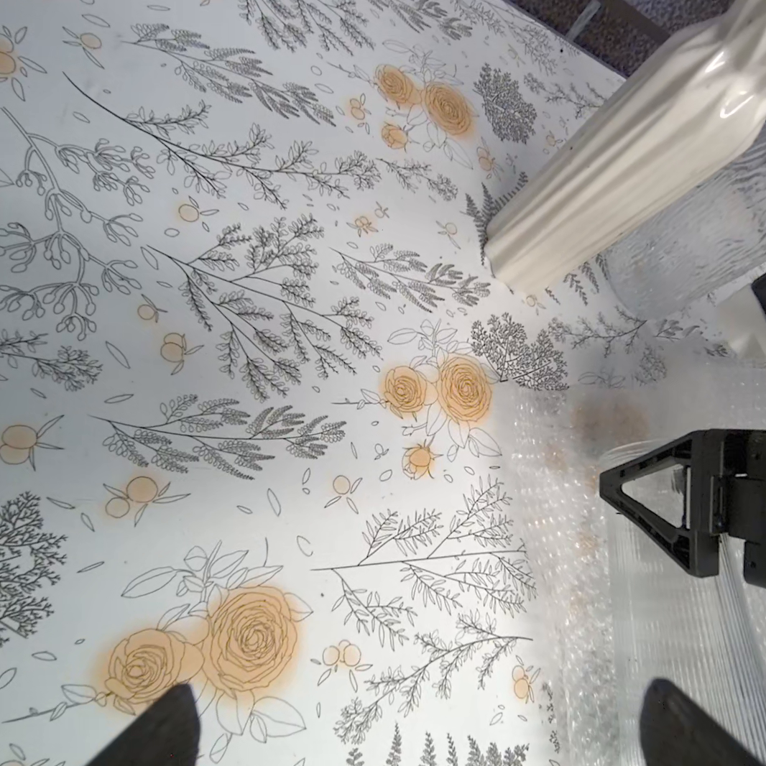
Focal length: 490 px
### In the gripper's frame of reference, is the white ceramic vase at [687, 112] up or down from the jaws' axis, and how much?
10.8cm up

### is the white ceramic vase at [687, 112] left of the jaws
no

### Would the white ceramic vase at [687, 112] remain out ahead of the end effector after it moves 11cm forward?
yes

